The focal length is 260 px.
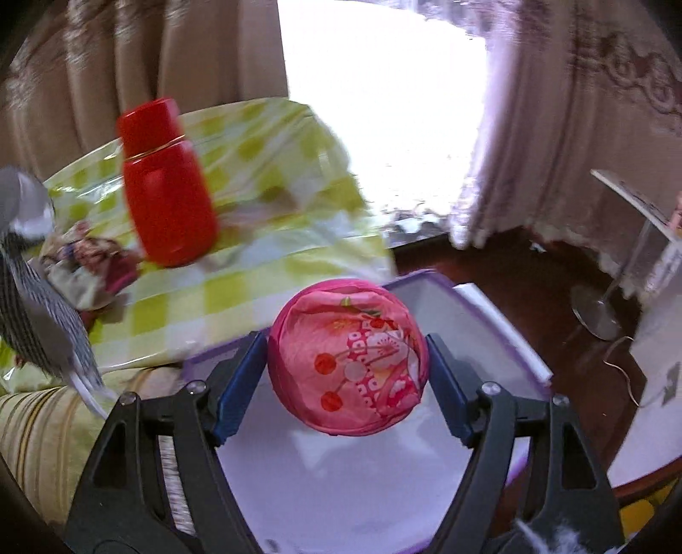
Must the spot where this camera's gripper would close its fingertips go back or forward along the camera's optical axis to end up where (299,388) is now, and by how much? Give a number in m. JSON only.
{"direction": "back", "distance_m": 0.026}

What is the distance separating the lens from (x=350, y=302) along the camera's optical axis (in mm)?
115

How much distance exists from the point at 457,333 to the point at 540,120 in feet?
3.997

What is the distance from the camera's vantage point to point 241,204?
0.445 m

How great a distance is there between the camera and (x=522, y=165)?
1.001 meters

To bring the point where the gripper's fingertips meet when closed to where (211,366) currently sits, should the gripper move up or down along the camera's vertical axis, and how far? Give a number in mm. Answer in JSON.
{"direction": "down", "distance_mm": 64}

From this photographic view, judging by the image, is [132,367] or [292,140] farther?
[292,140]

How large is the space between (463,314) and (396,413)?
0.733 ft

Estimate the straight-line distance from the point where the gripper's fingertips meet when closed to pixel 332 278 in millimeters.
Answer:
185

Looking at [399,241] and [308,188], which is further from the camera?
[399,241]

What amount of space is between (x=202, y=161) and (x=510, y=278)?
1.442 metres

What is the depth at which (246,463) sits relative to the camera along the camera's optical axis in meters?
0.182

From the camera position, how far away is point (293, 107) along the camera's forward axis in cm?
42.6

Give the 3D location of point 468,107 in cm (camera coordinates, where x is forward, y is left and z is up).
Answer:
(89.1, -53.5, 68.5)

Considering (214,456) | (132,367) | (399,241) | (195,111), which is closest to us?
(214,456)

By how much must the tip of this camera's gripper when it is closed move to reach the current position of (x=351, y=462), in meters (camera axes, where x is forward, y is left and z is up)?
(0.062, -0.006, -0.143)

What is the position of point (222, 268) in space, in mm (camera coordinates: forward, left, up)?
(322, 160, -3)

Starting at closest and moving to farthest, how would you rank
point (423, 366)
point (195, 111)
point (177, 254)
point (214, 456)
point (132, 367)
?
point (214, 456)
point (423, 366)
point (132, 367)
point (177, 254)
point (195, 111)

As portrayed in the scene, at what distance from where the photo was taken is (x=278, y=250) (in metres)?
0.348

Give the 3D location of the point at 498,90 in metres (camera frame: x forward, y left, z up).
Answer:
(0.686, -0.567, 0.646)

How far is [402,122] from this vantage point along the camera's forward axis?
2.907 feet

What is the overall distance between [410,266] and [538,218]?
92.9 cm

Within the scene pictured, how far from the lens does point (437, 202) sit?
1.257 meters

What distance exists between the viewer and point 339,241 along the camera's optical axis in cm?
35.3

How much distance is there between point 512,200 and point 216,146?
4.366ft

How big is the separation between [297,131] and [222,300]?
302mm

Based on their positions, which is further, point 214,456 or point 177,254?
point 177,254
